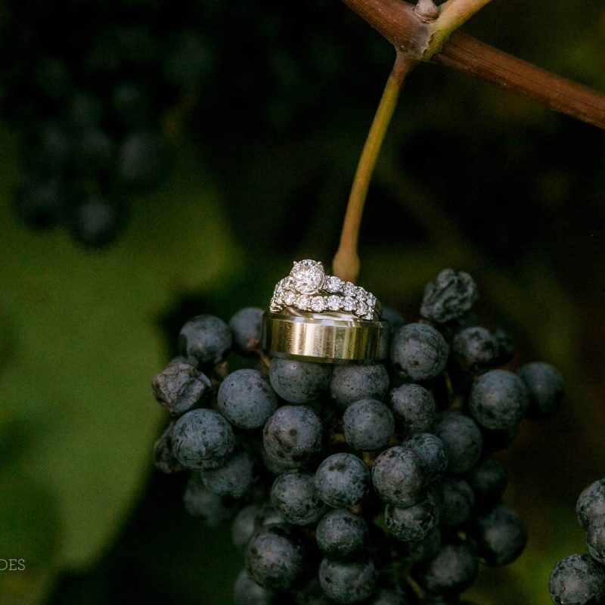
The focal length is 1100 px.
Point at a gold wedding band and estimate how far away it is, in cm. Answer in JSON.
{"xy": [324, 337], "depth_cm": 18.7}
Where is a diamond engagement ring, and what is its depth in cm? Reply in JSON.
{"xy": [322, 293], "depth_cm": 19.2}
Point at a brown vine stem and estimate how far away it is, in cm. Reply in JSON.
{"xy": [366, 169], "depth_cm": 19.9}
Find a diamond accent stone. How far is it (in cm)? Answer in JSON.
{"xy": [307, 276], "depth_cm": 19.2}
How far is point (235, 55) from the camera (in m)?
0.23
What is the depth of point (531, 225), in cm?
24.5
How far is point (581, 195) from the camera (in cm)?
23.9
